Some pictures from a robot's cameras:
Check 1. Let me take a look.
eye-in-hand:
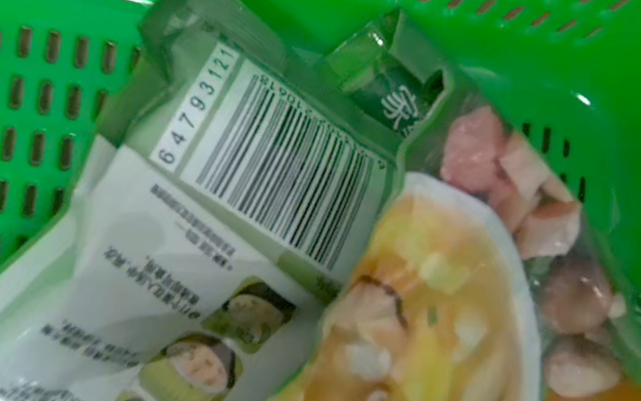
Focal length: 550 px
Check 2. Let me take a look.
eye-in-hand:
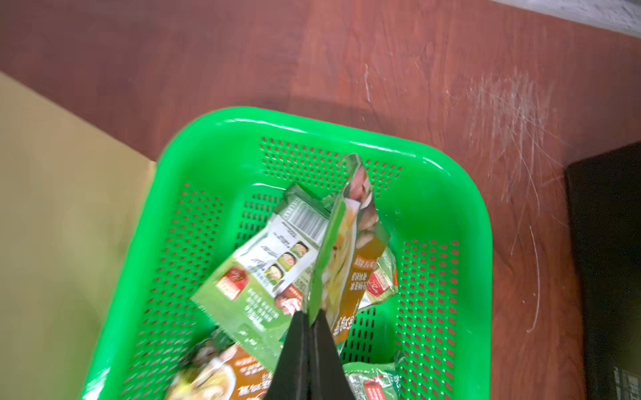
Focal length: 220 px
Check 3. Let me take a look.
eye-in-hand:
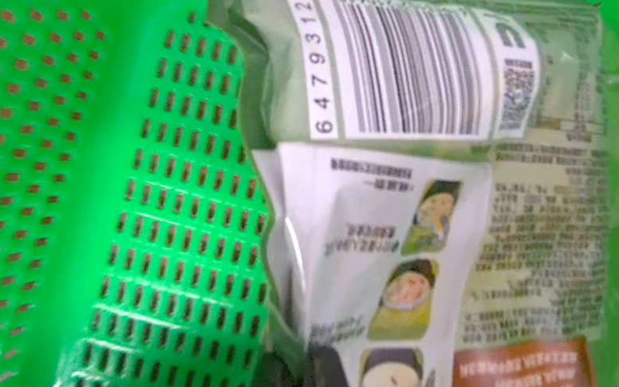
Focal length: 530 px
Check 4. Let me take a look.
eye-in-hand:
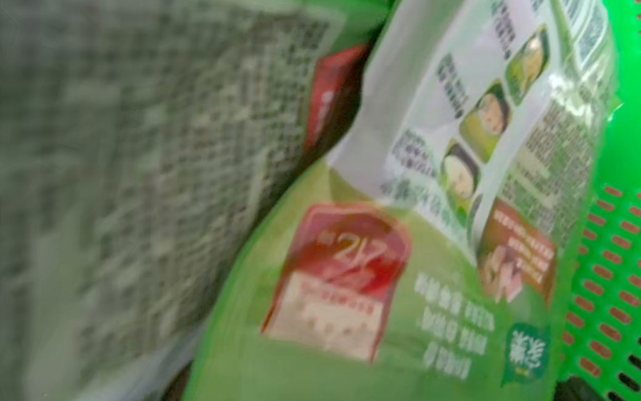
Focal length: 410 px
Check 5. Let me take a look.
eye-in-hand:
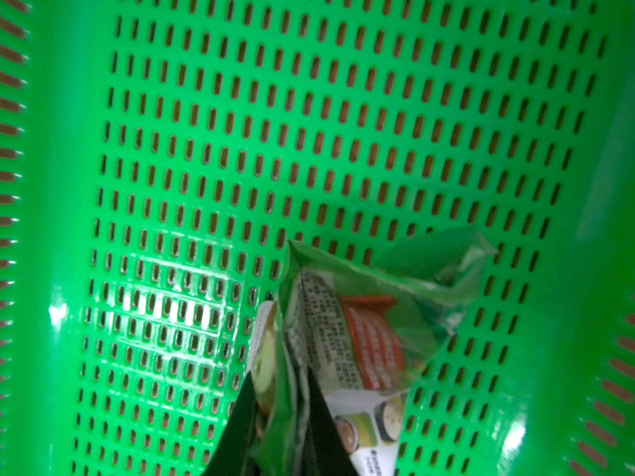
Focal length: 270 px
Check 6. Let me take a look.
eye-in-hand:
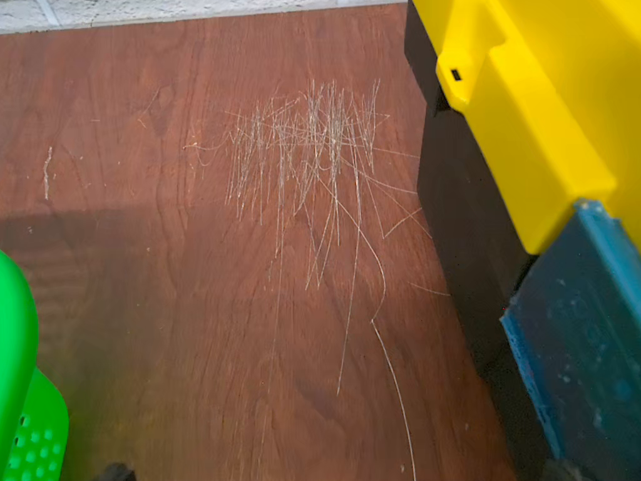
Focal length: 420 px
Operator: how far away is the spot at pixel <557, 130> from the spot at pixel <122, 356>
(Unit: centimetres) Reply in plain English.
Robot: Roughly 23.6 centimetres in a straight line.
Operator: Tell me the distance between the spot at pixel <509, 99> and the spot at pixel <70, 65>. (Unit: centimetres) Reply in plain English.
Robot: Roughly 40.6 centimetres.
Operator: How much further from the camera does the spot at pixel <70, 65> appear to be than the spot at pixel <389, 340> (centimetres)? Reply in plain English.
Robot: It's 16.6 centimetres deeper.
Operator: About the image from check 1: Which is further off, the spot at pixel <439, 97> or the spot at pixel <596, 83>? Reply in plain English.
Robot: The farther one is the spot at pixel <596, 83>.
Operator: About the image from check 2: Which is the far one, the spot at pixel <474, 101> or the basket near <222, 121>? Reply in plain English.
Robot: The spot at pixel <474, 101>, I'd say.
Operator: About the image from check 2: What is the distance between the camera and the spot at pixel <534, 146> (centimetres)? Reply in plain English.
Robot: Close to 30.4 centimetres.
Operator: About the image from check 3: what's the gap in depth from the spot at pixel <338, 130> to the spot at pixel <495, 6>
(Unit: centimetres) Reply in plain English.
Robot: Approximately 2.4 centimetres.
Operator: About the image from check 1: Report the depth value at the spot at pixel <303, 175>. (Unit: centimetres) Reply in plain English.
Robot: Roughly 11.1 centimetres from the viewpoint.
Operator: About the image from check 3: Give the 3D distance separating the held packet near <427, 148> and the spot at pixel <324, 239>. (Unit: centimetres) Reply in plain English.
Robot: Straight line: 2.6 centimetres.
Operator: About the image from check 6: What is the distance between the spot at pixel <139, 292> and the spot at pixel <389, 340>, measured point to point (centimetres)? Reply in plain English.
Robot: About 15.3 centimetres, straight-line.
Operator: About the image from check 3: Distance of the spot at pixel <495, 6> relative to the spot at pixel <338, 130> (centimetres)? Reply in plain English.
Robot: Somewhere around 5.3 centimetres.
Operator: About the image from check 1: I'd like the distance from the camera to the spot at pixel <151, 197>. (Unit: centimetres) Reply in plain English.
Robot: Looks like 10.1 centimetres.
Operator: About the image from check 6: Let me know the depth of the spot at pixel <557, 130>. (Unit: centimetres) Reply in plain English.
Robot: I'd say 10.6 centimetres.
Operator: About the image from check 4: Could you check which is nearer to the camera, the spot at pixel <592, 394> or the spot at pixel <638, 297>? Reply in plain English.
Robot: Looks like the spot at pixel <592, 394>.
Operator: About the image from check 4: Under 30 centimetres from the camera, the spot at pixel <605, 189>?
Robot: Yes.
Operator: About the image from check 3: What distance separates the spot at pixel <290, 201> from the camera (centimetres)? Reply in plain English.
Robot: Somewhere near 9.0 centimetres.
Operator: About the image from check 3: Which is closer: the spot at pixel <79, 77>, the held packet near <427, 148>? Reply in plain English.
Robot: Closer: the held packet near <427, 148>
